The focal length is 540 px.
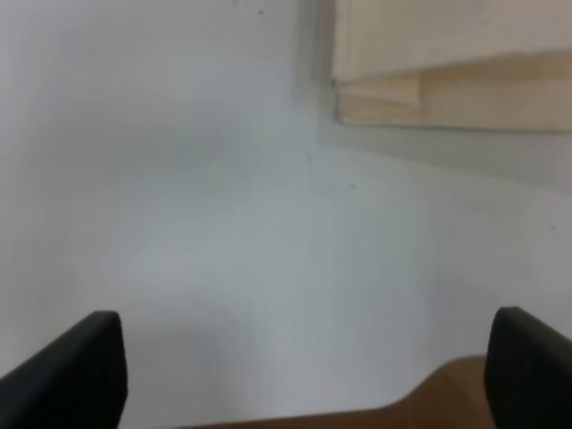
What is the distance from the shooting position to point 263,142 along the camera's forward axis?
1.123 ft

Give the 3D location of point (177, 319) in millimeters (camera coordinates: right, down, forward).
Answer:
(-63, 56, 301)

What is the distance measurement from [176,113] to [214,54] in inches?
2.01

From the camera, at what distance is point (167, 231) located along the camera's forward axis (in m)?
0.321

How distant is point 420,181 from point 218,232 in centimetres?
12.6

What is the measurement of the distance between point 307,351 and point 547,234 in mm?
156

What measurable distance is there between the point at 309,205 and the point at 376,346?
0.091 metres

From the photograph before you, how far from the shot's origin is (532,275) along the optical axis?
310mm

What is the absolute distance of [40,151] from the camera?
342 mm

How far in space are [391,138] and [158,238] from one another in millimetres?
156

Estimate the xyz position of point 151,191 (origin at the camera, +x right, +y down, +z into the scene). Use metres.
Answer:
(-0.085, -0.016, 0.330)

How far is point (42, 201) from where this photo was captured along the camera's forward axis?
329mm

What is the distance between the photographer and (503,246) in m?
0.316

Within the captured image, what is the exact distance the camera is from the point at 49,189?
332 millimetres

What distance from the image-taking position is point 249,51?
368 millimetres

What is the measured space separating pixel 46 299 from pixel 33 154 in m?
0.096

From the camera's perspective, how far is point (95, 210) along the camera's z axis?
12.85 inches

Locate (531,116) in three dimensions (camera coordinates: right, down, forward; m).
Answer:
(0.151, -0.064, 0.344)
